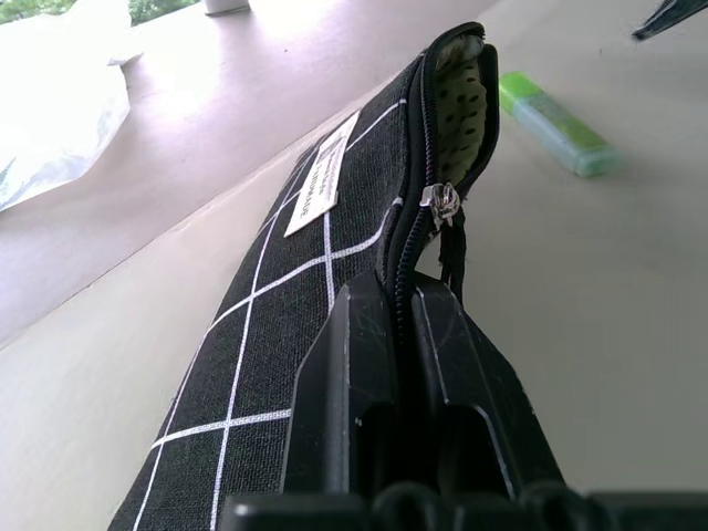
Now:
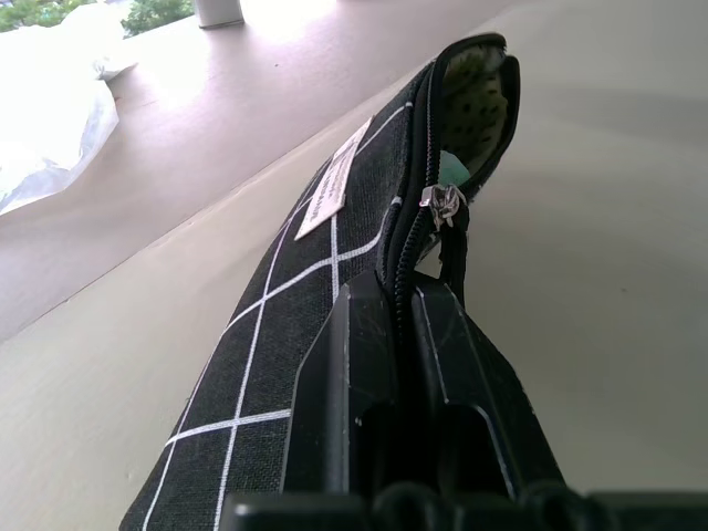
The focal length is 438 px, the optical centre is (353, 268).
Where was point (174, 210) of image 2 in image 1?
[191, 195]
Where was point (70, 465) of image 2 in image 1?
[103, 444]
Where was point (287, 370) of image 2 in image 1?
on the gripper
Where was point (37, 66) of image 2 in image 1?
[47, 55]
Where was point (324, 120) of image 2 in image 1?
[337, 104]
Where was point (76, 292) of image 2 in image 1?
[98, 277]
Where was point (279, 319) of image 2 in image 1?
moved
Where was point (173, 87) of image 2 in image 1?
[182, 75]
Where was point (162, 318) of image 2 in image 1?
[185, 301]
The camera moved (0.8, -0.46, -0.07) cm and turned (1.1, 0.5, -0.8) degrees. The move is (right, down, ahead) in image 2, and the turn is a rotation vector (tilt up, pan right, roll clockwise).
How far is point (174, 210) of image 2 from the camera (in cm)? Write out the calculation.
Match in image 1: (191, 195)
Lens distortion: small
Without the rotation = (191, 195) rotated by (-1.1, -0.5, 0.8) degrees = (188, 201)
Parallax in x = 188 - 174 = 14 px
Pixels from centre = 188 - 353 = -165 px
Depth = (focal length * move right - pixels from centre * move ahead) / parallax = (438 * 0.8 - (-165) * (-0.07)) / 14 = (350.4 - 11.55) / 14 = 338.85 / 14 = 24.2 cm
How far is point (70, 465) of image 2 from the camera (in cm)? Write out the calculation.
Match in image 1: (103, 444)
Lens distortion: small
Without the rotation = (103, 444) rotated by (-1.1, -0.5, 0.8) degrees = (93, 451)
Parallax in x = 93 - 70 = 23 px
Pixels from centre = 93 - 353 = -260 px
Depth = (focal length * move right - pixels from centre * move ahead) / parallax = (438 * 0.8 - (-260) * (-0.07)) / 23 = (350.4 - 18.2) / 23 = 332.2 / 23 = 14.4 cm
